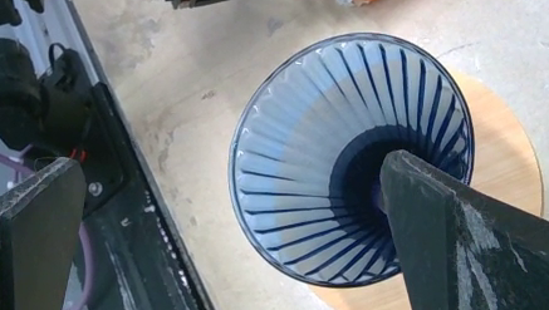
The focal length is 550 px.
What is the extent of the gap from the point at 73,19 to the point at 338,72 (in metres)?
0.495

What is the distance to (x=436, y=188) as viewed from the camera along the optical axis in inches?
4.43

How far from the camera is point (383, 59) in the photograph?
21.4 centimetres

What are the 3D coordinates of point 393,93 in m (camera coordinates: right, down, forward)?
(0.049, -0.026, 0.228)

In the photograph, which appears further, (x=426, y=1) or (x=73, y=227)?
(x=426, y=1)

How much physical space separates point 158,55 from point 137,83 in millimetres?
37

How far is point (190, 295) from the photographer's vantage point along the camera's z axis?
1.518ft

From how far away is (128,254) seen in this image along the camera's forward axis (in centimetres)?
50.4

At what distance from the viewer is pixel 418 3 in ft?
1.374

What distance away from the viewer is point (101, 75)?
1.915 ft

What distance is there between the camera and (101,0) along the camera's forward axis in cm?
61.5

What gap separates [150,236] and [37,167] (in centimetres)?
17.6

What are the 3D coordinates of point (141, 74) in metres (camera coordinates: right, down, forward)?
(-0.139, -0.084, 0.554)

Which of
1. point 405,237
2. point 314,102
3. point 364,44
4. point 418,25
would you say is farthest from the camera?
point 418,25

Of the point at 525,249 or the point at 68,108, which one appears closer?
the point at 525,249

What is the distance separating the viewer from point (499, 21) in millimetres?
387

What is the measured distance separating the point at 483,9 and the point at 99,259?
397 mm

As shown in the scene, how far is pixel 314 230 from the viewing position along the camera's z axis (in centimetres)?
23.4

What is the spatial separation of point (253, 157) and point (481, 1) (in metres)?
0.255

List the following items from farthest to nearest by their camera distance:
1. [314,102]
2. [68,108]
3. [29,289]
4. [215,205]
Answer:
[68,108], [215,205], [314,102], [29,289]

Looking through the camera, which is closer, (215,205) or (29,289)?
(29,289)

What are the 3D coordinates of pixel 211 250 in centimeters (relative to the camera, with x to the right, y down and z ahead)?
(-5.4, 8.0, 46.6)

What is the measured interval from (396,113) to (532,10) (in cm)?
20.1
